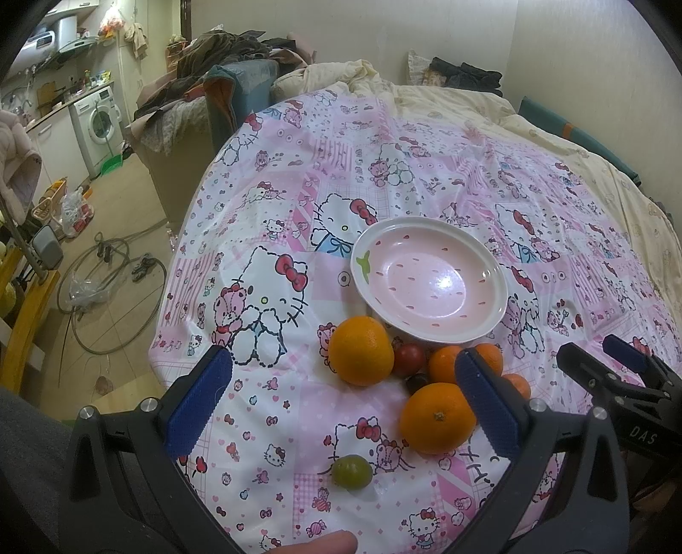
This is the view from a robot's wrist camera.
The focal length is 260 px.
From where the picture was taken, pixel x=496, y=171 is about 49cm away.
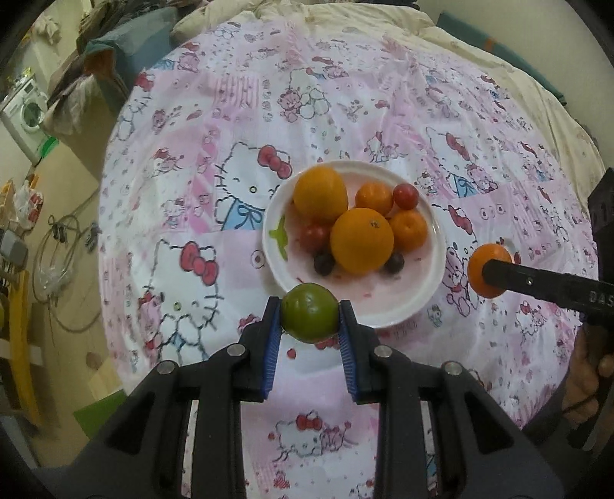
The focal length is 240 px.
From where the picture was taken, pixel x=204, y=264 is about 21cm away.
